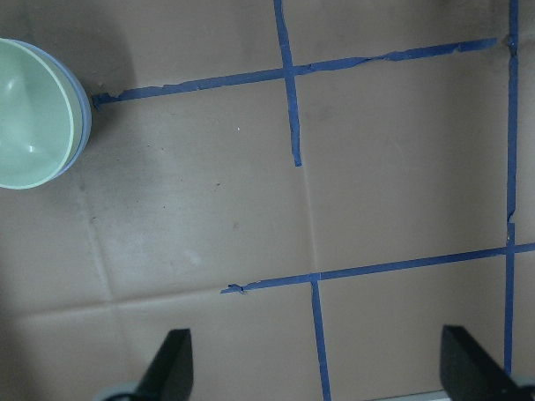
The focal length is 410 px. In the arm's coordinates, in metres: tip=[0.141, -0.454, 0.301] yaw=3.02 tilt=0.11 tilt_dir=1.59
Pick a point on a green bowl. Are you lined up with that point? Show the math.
Green bowl: pixel (31, 122)
Spot straight below the gripper: (290, 186)
Error right in the picture ≈ -0.271 m
Error up in the picture ≈ 0.077 m
Picture right, in the arm's axes = (cos(yaw), sin(yaw)) = (cos(3.02), sin(3.02)) = (-0.993, 0.121)
Picture up, in the arm's axes = (-sin(yaw), cos(yaw)) = (-0.121, -0.993)
Move = error right × picture right + error up × picture up = -0.271 × (-0.993, 0.121) + 0.077 × (-0.121, -0.993) = (0.260, -0.109) m
Goal = tip + move = (0.141, -0.454) + (0.260, -0.109) = (0.401, -0.563) m
Length of the move = √(0.260² + (-0.109)²) = 0.282 m
Lined up (within 0.02 m)? 0.282 ≥ 0.02, so no
